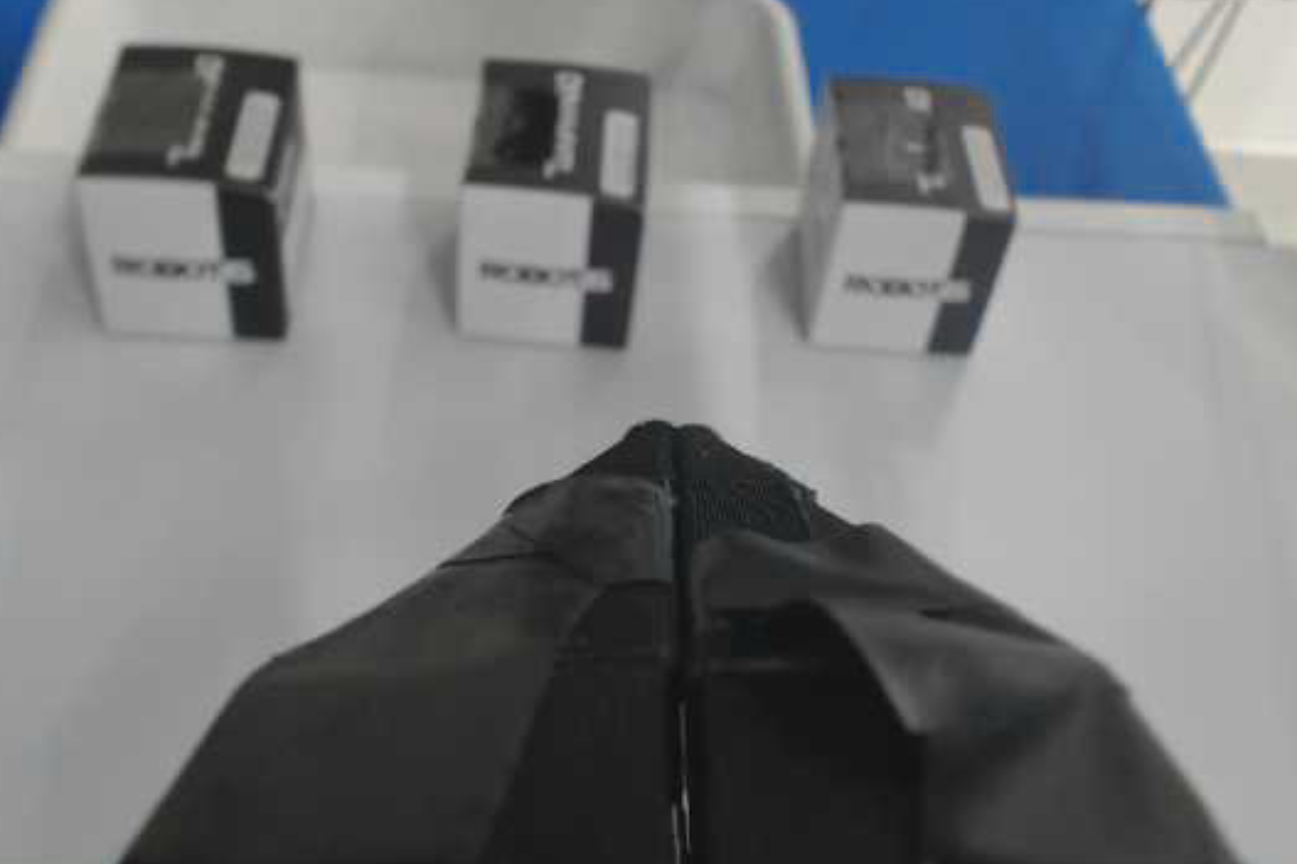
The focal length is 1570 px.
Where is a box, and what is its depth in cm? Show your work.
Position in the image: (906, 212)
Edge pixels: (898, 349), (916, 79)
Apparent size = √((916 - 898)² + (349 - 79)²) = 271 px
Physical size ≈ 7.9 cm
Depth = focal length · physical size / apparent size = 1570 · 7.9 / 271 = 45.8 cm
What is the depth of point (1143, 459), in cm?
44.1
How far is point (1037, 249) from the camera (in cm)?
49.7
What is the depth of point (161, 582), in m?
0.375
